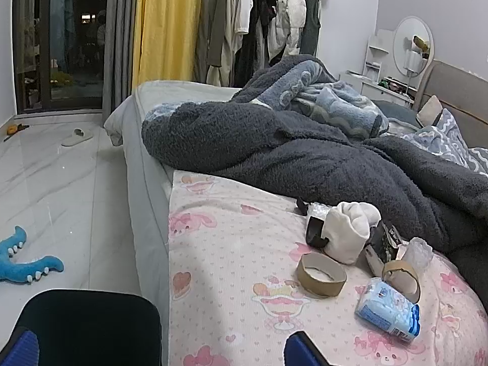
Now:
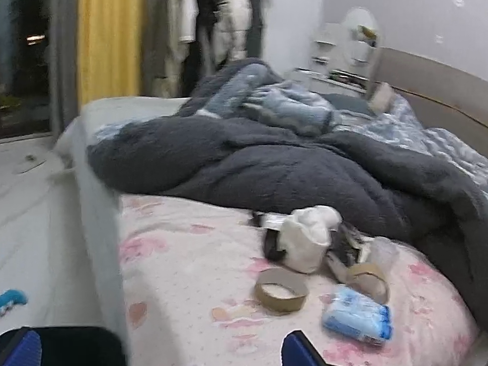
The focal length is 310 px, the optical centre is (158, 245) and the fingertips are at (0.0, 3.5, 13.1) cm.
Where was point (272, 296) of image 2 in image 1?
[314, 278]
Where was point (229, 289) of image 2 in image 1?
[273, 268]
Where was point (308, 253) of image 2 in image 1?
[349, 244]
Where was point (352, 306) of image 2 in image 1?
[385, 298]
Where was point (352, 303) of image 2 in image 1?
[386, 296]
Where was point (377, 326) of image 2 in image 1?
[406, 321]
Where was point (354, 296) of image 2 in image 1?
[388, 290]
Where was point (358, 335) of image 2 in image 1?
[389, 327]
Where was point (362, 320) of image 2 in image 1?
[394, 313]
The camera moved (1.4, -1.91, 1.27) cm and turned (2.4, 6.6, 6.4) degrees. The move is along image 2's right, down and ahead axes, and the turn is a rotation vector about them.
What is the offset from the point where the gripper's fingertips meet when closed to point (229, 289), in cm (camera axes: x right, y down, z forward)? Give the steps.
In image 1: (273, 268)
Lens distortion: small
With the camera's turn undone = (273, 268) rotated by (-2.4, -6.6, -6.4) degrees = (237, 269)
Parallax in y = 269 - 289 = -20 px
Pixels from centre = 269 - 245 = 24 px
Depth = (focal length * move down - pixels from centre * move ahead) / parallax = (310 * (-1.91) - 24 * 1.27) / (-20) = (-592.1 - 30.48) / (-20) = -622.58 / (-20) = 31.1 cm
Right of the camera ~ 7.3 cm
Down from the camera ~ 4.5 cm
Offset = (right, down, depth) - fingertips = (7.3, 4.5, 31.1) - (0.0, 3.5, 13.1) = (7.3, 1.0, 18.0) cm
Between the fingers? no
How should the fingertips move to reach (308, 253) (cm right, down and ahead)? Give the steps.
In image 1: (349, 244)
Lens distortion: too large to triangulate
Depth by eye ~ 30.7 cm
Right of the camera ~ 16.2 cm
Down from the camera ~ 0.9 cm
Offset = (right, down, depth) - fingertips = (16.2, 0.9, 30.7) - (0.0, 3.5, 13.1) = (16.2, -2.6, 17.6) cm
Between the fingers? no
